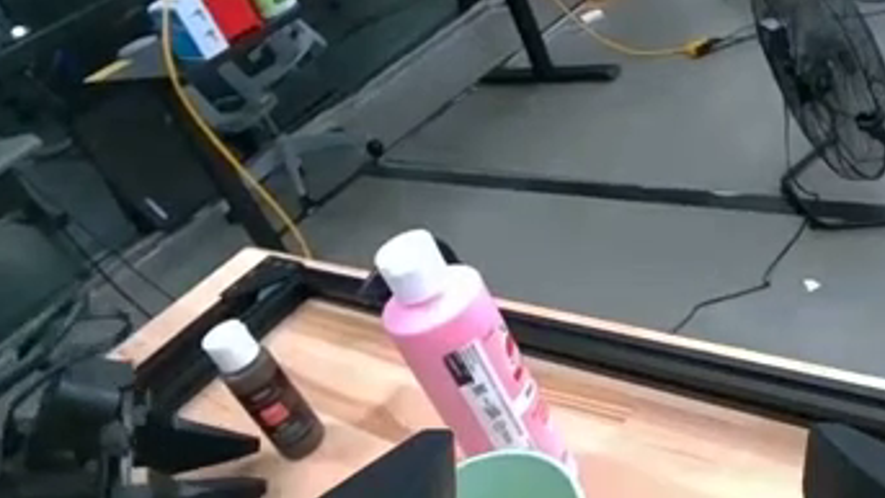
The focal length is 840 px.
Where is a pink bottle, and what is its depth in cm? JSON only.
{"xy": [452, 349], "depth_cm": 37.5}
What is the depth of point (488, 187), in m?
2.850
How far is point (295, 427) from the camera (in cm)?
54.4
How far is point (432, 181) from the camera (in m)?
3.056
